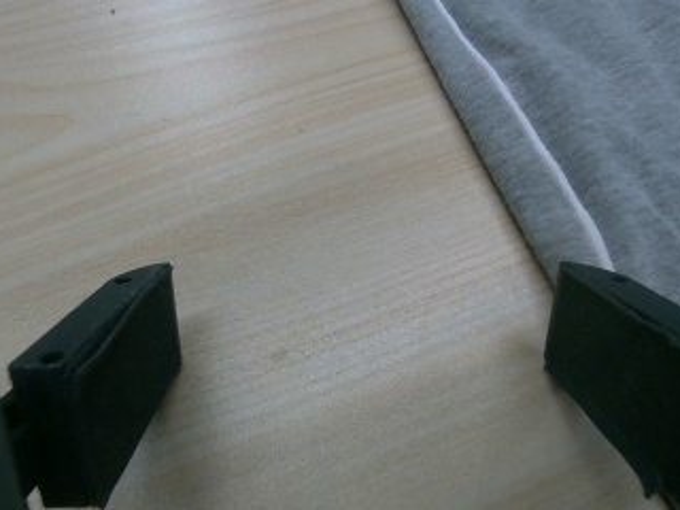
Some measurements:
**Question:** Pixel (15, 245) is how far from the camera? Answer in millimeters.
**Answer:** roughly 111 mm

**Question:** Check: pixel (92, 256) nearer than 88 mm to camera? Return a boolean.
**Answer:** false

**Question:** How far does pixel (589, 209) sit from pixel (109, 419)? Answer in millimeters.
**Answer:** roughly 121 mm

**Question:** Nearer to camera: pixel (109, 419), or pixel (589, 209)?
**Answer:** pixel (109, 419)

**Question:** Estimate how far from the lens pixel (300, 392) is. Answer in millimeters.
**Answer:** roughly 97 mm

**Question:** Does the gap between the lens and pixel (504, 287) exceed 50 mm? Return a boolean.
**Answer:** true

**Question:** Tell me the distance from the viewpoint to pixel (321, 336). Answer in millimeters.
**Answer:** roughly 103 mm

